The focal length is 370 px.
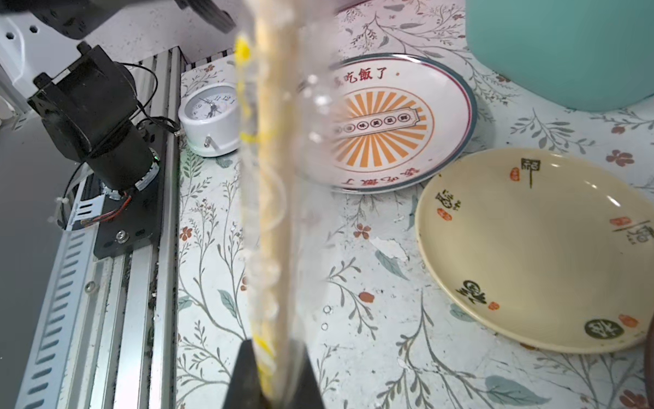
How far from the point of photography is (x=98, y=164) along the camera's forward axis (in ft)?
1.15

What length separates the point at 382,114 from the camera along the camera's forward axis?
40.3 centimetres

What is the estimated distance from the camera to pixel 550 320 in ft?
0.86

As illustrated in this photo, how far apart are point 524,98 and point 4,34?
1.582ft

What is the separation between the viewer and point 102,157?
1.139ft

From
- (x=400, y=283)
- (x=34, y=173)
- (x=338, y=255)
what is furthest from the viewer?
(x=34, y=173)

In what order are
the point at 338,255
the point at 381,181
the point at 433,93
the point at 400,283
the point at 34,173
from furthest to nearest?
1. the point at 34,173
2. the point at 433,93
3. the point at 381,181
4. the point at 338,255
5. the point at 400,283

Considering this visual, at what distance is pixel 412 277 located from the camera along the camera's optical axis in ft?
0.97

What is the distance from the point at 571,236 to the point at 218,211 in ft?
0.96

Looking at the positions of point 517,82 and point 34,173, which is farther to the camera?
point 34,173

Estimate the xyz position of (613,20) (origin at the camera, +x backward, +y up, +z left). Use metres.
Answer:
(-0.292, 0.129, -0.210)

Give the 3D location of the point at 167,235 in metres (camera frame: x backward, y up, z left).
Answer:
(-0.361, -0.029, 0.164)

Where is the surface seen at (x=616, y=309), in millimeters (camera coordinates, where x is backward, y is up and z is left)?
(-260, -56, -172)

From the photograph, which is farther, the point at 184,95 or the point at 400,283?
the point at 184,95

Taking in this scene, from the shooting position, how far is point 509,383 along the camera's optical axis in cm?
25.1

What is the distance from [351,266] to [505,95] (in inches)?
9.30

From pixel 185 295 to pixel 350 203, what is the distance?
0.17 metres

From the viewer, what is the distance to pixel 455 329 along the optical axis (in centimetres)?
27.3

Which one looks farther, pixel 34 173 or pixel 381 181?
pixel 34 173

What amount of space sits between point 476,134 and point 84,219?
0.43 m

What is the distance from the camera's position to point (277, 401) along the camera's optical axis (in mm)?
79

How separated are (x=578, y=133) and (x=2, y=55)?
1.652 feet

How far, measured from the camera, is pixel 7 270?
0.37 m
